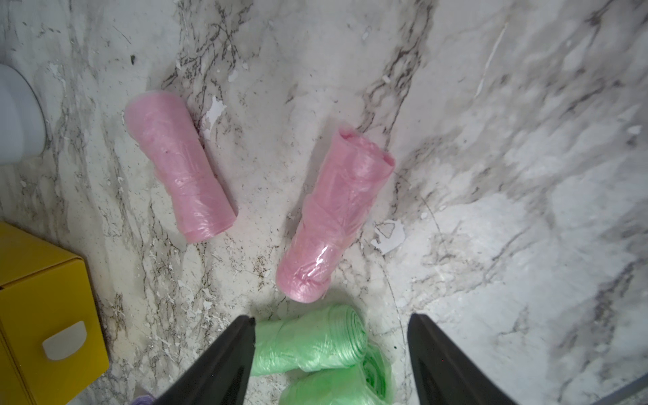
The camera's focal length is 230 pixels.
jaw alignment to the crinkly green plastic roll at (307,340) (cm): 1.4 to the left / 6.9 down
move to the pale pink plastic roll at (336,216) in tool frame (cm): 0.5 to the right / 2.5 up / 4.5 forward
the crinkly green plastic roll at (307,340) offset from the jaw tips along pointing direction (cm): 4.2
